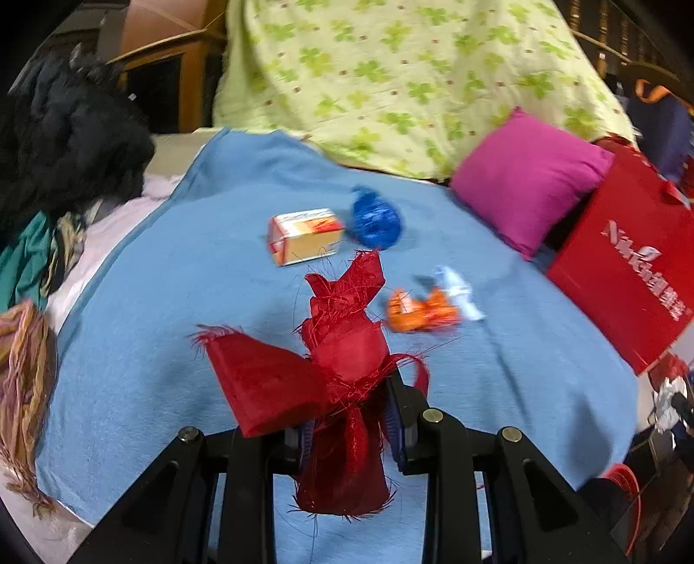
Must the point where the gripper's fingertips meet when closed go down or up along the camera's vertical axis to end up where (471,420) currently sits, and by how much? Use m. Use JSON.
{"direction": "down", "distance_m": 0.074}

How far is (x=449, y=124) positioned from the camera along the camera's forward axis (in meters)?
0.757

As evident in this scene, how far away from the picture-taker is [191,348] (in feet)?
0.697

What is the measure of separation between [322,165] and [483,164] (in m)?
0.402

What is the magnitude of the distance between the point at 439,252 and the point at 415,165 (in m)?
0.536

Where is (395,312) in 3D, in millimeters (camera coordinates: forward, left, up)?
(266, -49, -14)

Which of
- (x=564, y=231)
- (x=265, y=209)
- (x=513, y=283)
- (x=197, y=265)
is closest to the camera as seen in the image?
(x=197, y=265)

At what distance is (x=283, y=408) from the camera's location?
0.209 ft

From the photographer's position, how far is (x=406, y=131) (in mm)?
764

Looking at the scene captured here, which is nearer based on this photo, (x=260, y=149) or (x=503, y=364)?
(x=503, y=364)

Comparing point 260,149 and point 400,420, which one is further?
point 260,149

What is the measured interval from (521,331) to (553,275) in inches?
9.36

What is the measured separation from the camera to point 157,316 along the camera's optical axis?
22.6 centimetres

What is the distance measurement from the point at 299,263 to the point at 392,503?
281 mm

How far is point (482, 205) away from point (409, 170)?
12.41 inches

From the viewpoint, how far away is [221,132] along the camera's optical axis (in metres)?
0.520

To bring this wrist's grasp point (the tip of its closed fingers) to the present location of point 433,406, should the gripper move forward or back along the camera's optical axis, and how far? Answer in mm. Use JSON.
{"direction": "forward", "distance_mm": 80}

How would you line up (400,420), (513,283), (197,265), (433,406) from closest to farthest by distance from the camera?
(400,420)
(433,406)
(197,265)
(513,283)

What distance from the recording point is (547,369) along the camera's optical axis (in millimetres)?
258

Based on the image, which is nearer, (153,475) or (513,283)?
(153,475)

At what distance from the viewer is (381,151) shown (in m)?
0.747

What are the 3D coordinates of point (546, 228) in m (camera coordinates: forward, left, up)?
(0.429, -0.419, 0.146)

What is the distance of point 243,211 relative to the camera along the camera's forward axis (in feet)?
1.329

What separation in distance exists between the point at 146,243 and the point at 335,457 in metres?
0.392

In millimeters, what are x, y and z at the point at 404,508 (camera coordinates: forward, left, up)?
(146, -42, -152)

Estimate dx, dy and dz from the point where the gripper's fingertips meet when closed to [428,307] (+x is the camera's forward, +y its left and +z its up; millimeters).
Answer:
(135, -85, 26)

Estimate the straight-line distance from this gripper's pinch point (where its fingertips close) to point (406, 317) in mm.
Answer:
140
